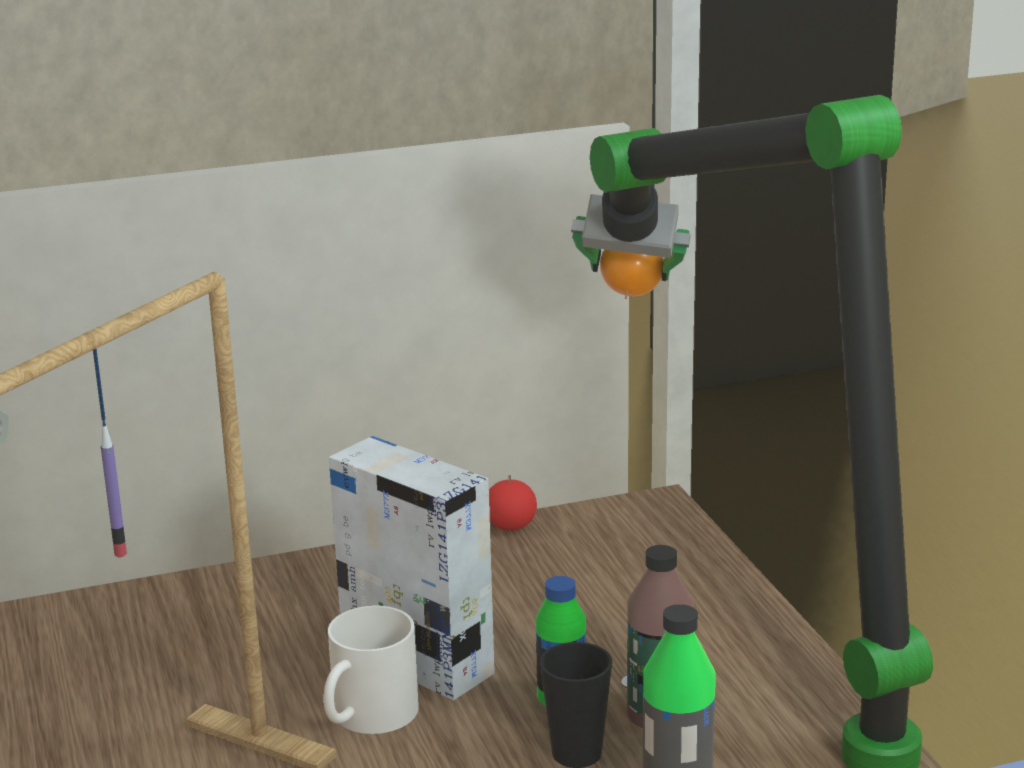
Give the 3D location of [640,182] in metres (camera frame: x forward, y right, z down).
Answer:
(1.743, 0.127, -0.199)

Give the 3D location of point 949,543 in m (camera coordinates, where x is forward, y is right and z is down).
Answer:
(3.544, 0.880, 0.321)

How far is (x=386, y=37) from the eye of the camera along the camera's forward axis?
4836mm

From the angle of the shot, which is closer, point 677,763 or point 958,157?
point 677,763

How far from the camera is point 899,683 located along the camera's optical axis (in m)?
1.598

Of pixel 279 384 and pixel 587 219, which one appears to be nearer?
pixel 587 219

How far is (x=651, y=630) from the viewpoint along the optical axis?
167.0cm

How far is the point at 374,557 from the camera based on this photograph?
177.9 centimetres

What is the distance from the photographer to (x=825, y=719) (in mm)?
1726

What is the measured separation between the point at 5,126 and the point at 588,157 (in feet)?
7.796

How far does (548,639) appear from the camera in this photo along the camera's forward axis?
67.87 inches

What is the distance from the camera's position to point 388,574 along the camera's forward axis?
177.3 centimetres

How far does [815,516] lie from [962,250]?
5.774 feet

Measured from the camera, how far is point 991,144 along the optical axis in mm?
6135

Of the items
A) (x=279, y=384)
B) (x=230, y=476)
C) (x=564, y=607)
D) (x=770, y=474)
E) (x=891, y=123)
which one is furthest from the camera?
(x=770, y=474)

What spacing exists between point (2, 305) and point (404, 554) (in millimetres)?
627

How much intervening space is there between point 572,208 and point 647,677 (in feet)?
2.752
